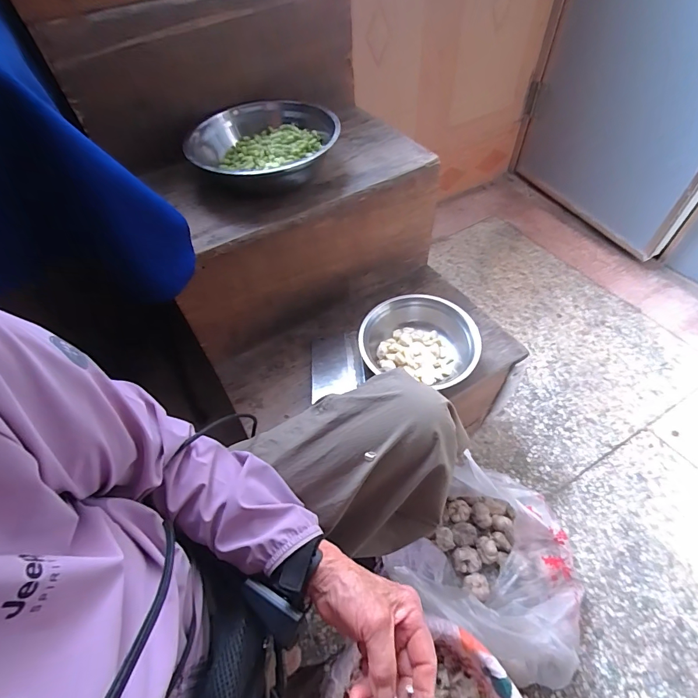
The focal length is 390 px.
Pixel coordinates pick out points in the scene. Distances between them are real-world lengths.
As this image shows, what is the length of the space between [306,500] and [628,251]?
129.2 centimetres

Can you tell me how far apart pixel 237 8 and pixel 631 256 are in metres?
1.238

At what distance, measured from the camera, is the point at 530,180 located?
1.505m

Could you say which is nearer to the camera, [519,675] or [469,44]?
[519,675]

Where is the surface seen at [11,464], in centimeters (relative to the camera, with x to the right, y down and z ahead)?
(-18.2, 6.2, 21.0)

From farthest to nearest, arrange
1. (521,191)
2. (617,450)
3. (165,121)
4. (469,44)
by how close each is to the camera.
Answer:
1. (521,191)
2. (469,44)
3. (617,450)
4. (165,121)

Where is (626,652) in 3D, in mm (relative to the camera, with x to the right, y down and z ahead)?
(466, 510, 654)

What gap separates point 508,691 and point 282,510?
378 mm

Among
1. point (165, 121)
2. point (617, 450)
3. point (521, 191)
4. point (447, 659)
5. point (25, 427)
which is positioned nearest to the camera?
point (25, 427)

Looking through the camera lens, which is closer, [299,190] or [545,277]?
[299,190]

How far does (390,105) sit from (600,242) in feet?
2.615

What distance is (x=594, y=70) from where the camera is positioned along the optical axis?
1.311m

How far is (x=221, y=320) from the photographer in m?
0.653

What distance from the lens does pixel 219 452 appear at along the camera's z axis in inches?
16.07

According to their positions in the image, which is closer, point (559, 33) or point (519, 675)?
point (519, 675)

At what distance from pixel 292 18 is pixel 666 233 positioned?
1112 mm

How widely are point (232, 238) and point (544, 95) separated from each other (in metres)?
1.310

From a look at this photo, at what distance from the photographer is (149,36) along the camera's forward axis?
2.008ft

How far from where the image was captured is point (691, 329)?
105.1 centimetres

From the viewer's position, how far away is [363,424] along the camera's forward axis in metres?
0.421

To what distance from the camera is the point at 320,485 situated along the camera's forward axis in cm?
42.1

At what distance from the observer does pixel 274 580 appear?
0.380m

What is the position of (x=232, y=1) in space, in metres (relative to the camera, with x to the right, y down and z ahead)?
(-0.187, -0.555, 0.623)
